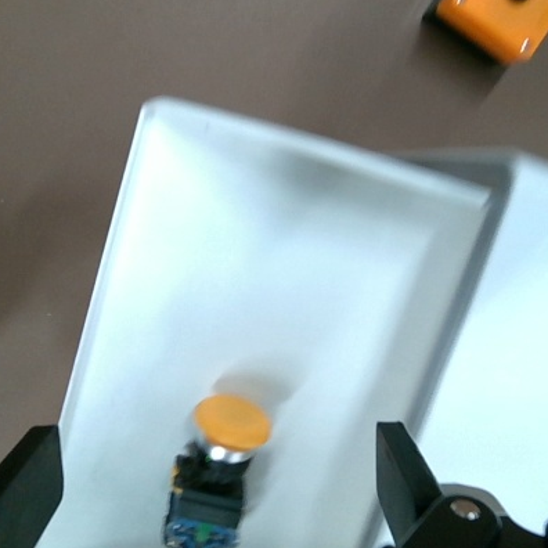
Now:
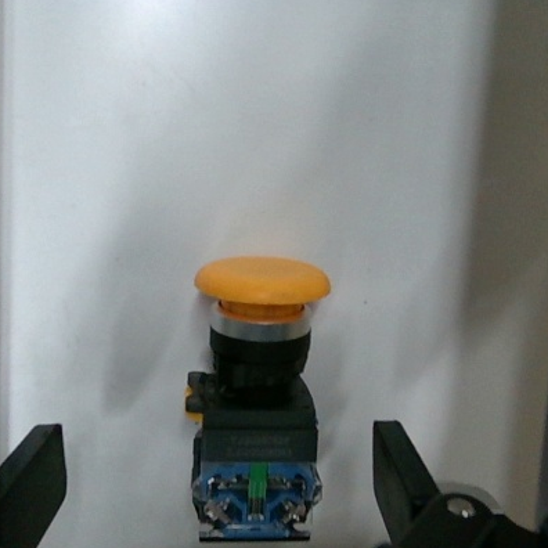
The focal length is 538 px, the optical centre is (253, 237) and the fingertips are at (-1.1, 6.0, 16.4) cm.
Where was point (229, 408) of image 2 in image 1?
[197, 490]
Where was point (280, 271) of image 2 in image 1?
[243, 422]
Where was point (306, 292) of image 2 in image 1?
[255, 442]
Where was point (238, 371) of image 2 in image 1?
[206, 473]
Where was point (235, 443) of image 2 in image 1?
[196, 510]
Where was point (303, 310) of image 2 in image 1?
[251, 449]
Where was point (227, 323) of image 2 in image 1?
[207, 444]
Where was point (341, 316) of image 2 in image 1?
[270, 445]
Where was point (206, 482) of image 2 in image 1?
[174, 526]
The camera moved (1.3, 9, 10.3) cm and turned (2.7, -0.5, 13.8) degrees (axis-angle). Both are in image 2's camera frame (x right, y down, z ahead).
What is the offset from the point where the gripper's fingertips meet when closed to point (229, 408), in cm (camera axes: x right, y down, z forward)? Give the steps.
In image 1: (197, 490)
Lens distortion: small
Without the rotation = (197, 490) rotated by (-2.7, 0.5, -13.8) degrees = (267, 527)
Parallax in y = 527 - 408 = 119 px
Pixels from centre = 527 - 237 = 290 px
Depth = (focal length * move down - pixels from centre * move ahead) / parallax = (538 * 9 - 290 * 10.3) / 119 = (4842 - 2987) / 119 = 1855 / 119 = 15.6 cm
Right of the camera = (x - centre x) * depth / focal length = (229 - 253) * 15.6 / 538 = -0.7 cm
Down from the camera = (y - centre y) * depth / focal length = (408 - 237) * 15.6 / 538 = 5.0 cm
Offset = (right, down, depth) - fingertips = (-0.7, 5.0, 15.6) - (-1.1, 6.0, 16.4) = (0.4, -1.0, -0.8) cm
Would closing now pinch that exact spot? maybe
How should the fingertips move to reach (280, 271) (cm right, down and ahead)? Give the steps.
In image 1: (243, 422)
Lens distortion: small
Without the rotation = (243, 422) rotated by (-2.7, 0.5, -13.8) degrees = (296, 447)
Parallax in y = 447 - 271 = 176 px
Pixels from centre = 447 - 237 = 210 px
Depth = (focal length * move down - pixels from centre * move ahead) / parallax = (538 * 9 - 210 * 10.3) / 176 = (4842 - 2163) / 176 = 2679 / 176 = 15.2 cm
Right of the camera = (x - centre x) * depth / focal length = (280 - 253) * 15.2 / 538 = 0.8 cm
Down from the camera = (y - centre y) * depth / focal length = (271 - 237) * 15.2 / 538 = 1.0 cm
Offset = (right, down, depth) - fingertips = (0.8, 1.0, 15.2) - (-1.1, 6.0, 16.4) = (1.9, -5.0, -1.2) cm
Would closing now pinch that exact spot? no
